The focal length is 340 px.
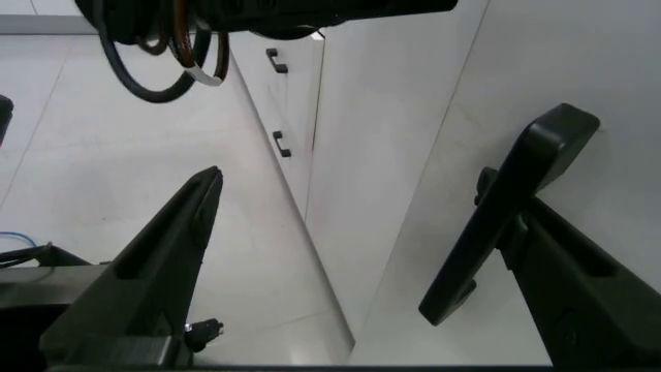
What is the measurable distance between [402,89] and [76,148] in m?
1.13

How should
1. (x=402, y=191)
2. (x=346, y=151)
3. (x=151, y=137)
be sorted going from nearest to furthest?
1. (x=402, y=191)
2. (x=346, y=151)
3. (x=151, y=137)

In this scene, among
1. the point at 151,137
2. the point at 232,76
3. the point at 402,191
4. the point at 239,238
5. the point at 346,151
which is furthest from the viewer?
the point at 232,76

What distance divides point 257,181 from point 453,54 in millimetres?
783

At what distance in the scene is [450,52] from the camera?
272 mm

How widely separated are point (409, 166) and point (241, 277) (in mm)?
552

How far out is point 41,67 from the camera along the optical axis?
1416 mm

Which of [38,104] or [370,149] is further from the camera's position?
[38,104]

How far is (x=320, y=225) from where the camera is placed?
2.369ft

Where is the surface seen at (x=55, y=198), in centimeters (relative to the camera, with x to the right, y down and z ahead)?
(-74.8, 3.2, 91.9)

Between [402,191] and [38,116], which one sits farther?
[38,116]

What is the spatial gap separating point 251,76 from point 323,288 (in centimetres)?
71.4

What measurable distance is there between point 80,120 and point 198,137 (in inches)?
17.59

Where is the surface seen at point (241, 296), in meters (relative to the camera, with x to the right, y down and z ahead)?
(-0.188, 0.240, 0.740)

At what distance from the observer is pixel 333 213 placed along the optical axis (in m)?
0.63

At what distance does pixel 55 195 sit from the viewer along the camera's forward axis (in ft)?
3.03

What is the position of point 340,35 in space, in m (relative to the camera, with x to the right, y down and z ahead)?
(0.019, -0.213, 0.468)

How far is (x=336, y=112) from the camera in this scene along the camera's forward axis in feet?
1.73

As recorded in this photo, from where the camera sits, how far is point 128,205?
91.2 cm

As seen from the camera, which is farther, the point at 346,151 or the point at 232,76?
the point at 232,76

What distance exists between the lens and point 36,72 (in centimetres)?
138.2

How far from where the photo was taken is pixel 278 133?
86.5 cm

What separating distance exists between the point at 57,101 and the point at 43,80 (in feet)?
0.67
